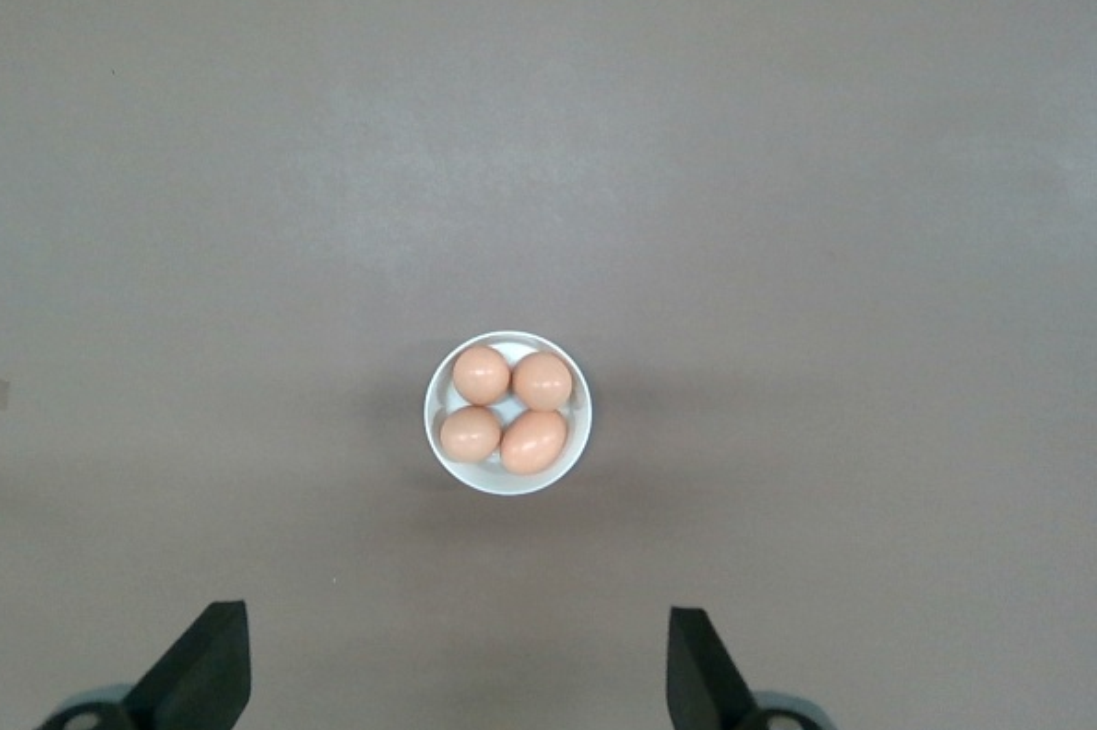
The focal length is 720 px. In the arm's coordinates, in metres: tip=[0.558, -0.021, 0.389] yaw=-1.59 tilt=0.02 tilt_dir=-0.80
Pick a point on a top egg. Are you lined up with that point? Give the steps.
Top egg: at (480, 369)
Going straight down, the gripper lands at: (486, 396)
Gap right in the image ≈ -0.004 m
Gap up in the image ≈ 0.019 m
Image right, in the arm's axes = (cos(yaw), sin(yaw)) = (cos(-1.59), sin(-1.59)) = (-0.019, -1.000)
Image up, in the arm's axes = (-sin(yaw), cos(yaw)) = (1.000, -0.019)
Move = gap right * image right + gap up * image up = -0.004 * (-0.019, -1.000) + 0.019 * (1.000, -0.019) = (0.019, 0.004) m
New position = tip + move = (0.558, -0.021) + (0.019, 0.004) = (0.577, -0.017) m
Length of the move = sqrt(0.019^2 + 0.004^2) = 0.019 m
Lined up (within 0.02 m)? 0.019 < 0.02, so yes
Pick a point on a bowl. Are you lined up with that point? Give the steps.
Bowl: at (489, 474)
Going straight down, the gripper lands at: (486, 396)
Gap right in the image ≈ 0.000 m
Gap up in the image ≈ -0.061 m
Image right, in the arm's axes = (cos(yaw), sin(yaw)) = (cos(-1.59), sin(-1.59)) = (-0.019, -1.000)
Image up, in the arm's axes = (-sin(yaw), cos(yaw)) = (1.000, -0.019)
Move = gap right * image right + gap up * image up = 0.000 * (-0.019, -1.000) + (-0.061) * (1.000, -0.019) = (-0.061, 0.001) m
New position = tip + move = (0.558, -0.021) + (-0.061, 0.001) = (0.497, -0.020) m
Length of the move = sqrt((-0.061)^2 + 0.001^2) = 0.061 m
Lined up (within 0.02 m)? 0.061 >= 0.02, so no
